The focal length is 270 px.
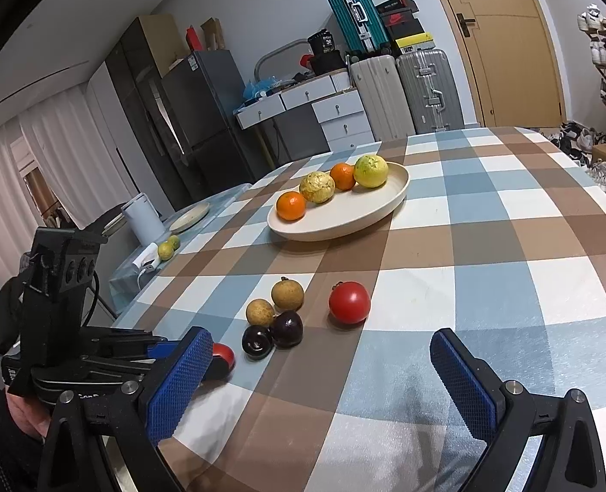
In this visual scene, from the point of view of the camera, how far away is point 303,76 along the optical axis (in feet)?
5.916

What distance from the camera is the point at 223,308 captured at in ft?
0.886

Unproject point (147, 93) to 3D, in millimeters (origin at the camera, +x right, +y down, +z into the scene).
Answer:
(-1641, -1592, 2058)

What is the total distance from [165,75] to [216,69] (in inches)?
20.54

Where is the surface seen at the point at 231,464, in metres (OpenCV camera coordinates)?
(-0.049, 0.138, 0.122)

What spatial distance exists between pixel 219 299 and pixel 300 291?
0.119m

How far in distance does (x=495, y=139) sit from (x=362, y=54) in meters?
1.517

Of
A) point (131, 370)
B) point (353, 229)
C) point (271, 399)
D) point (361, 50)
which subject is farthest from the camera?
point (361, 50)

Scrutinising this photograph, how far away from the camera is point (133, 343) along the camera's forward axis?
0.180 m

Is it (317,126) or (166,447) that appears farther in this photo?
(317,126)

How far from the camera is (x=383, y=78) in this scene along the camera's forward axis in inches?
56.08

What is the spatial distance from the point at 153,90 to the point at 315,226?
276.6 centimetres

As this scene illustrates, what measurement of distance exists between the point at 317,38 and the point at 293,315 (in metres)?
1.952

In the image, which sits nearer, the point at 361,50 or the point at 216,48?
the point at 361,50

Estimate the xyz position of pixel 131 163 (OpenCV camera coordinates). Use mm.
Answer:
(-2174, -1054, 2718)

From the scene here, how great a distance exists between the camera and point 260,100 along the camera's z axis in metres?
1.797

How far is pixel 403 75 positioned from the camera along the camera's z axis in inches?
53.99

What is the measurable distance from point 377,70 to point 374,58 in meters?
0.084

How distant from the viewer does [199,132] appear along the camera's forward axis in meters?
2.120

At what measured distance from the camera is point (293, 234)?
0.945 ft

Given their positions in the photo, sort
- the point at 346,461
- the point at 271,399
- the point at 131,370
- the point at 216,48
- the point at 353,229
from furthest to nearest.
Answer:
the point at 216,48
the point at 353,229
the point at 271,399
the point at 131,370
the point at 346,461

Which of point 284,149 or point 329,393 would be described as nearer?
point 329,393

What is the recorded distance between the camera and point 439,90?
132.1cm
